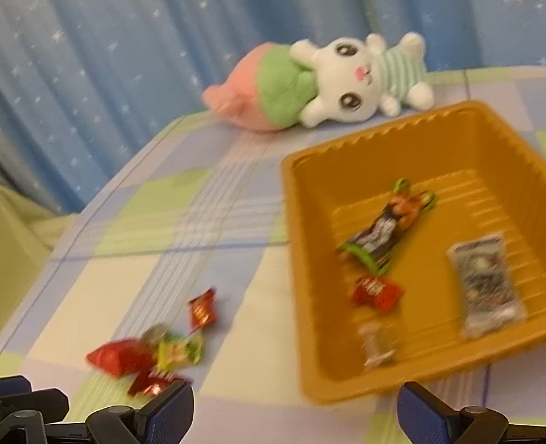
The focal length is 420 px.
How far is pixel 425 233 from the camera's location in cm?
36.0

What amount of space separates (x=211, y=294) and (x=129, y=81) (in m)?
0.77

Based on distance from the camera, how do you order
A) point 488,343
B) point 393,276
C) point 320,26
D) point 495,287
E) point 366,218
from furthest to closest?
1. point 320,26
2. point 366,218
3. point 393,276
4. point 495,287
5. point 488,343

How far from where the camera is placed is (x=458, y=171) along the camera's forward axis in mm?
405

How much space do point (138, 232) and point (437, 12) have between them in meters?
0.64

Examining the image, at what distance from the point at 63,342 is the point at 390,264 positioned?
0.38 meters

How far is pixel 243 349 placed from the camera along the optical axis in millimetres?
342

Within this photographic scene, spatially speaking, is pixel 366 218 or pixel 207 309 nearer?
pixel 207 309

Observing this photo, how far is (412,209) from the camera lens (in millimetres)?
366

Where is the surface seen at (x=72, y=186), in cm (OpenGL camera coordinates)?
(-66.9, 13.8, -130.9)

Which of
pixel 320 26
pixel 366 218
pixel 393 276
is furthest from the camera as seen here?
pixel 320 26

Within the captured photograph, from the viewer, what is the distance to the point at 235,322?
370 millimetres

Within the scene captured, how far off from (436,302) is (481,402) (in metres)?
0.09

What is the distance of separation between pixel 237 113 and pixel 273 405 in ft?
1.38

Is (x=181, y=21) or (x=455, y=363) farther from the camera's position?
(x=181, y=21)

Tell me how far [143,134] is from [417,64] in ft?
2.50

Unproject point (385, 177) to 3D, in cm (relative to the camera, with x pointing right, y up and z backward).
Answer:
(11.2, 4.6, -41.5)

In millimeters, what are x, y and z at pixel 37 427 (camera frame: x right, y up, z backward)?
(-51, -41, -72)

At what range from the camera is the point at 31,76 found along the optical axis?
1.07m

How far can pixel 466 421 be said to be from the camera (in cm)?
8.4

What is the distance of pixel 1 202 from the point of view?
49.61 inches

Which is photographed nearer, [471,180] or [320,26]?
[471,180]

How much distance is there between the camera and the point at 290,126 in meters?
0.65
